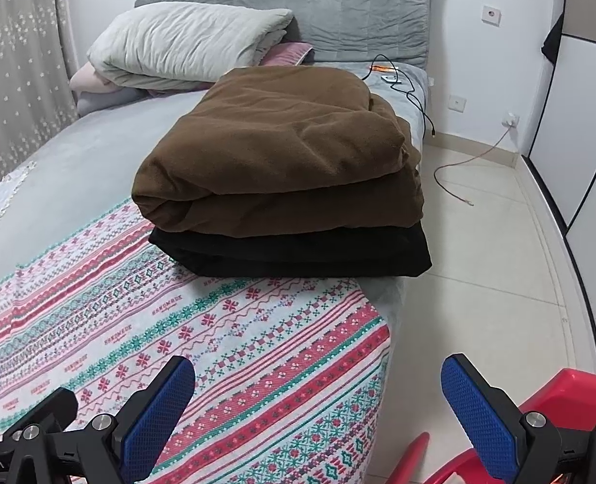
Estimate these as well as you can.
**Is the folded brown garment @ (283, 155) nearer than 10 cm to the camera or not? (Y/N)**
N

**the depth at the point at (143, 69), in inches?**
38.0 in from the camera.

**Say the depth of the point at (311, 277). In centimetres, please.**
Roughly 27.7 cm from the viewpoint.

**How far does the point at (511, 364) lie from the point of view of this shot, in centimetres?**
60.0 cm.

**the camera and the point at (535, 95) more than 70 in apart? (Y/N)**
N

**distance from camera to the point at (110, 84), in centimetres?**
104.1 cm or so.

